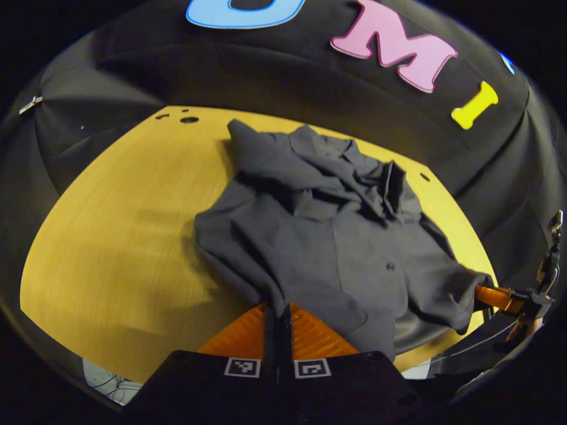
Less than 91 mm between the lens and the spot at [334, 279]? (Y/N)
N

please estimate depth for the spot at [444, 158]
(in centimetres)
About 63.2 cm

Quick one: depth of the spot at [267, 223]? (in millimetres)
About 259 mm

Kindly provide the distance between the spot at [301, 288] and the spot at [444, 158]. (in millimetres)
About 877 mm

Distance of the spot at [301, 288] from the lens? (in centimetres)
About 19.3 cm

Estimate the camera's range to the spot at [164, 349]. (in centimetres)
About 12.2 cm

